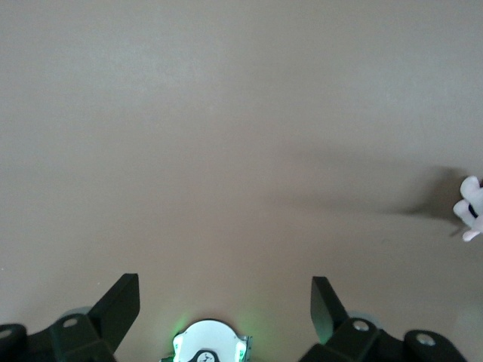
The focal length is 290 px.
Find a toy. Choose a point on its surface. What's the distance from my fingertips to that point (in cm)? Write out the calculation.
Where the fingertips would meet: at (225, 294), depth ≈ 16.4 cm
Toy: at (469, 209), depth ≈ 61.8 cm
Forward = object depth - fingertip depth = 61.8 - 16.4 = 45.4 cm
Right of the fingertips ≈ 49.1 cm
Down from the fingertips ≈ -0.9 cm
Distance = sqrt(forward^2 + right^2 + down^2) = sqrt(45.4^2 + 49.1^2 + (-0.9)^2) = 66.9 cm
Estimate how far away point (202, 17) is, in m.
0.556
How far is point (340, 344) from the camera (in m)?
0.094
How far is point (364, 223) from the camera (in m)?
0.653
